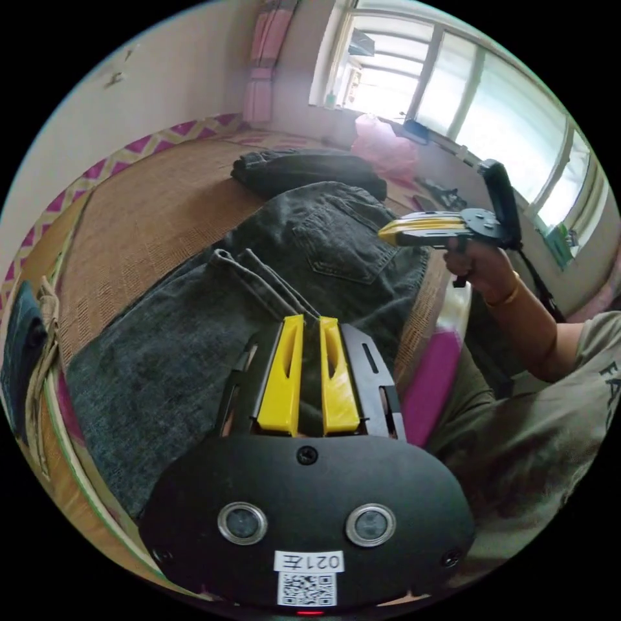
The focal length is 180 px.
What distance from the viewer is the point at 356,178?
0.449 meters

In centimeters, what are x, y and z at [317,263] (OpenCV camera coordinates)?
(0.7, -8.1, 27.2)

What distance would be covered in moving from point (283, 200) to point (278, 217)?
0.050 m

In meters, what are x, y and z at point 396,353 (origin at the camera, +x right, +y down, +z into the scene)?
(0.115, 0.051, 0.235)

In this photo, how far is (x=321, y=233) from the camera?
0.959 feet

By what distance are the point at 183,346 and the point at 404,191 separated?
0.964 m

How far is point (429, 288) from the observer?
0.336 metres

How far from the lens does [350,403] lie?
0.224 feet

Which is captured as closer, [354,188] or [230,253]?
[230,253]

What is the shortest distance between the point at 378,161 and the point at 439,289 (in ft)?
2.719

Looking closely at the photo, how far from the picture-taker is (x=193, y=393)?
6.31 inches

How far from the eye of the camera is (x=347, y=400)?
0.070 metres

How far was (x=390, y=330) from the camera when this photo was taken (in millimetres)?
246

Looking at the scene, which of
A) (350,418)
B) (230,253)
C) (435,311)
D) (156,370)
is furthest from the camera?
(435,311)

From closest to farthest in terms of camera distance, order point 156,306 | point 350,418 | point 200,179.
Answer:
point 350,418, point 156,306, point 200,179

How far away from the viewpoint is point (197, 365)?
17.6cm

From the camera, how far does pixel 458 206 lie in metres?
0.707

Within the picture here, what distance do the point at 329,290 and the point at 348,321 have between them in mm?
53

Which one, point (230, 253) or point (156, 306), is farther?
point (230, 253)

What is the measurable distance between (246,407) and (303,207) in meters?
0.347

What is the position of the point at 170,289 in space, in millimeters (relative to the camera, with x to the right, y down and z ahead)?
(-201, -38, 209)

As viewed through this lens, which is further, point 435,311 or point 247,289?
point 435,311

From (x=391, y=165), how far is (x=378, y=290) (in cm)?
92.0
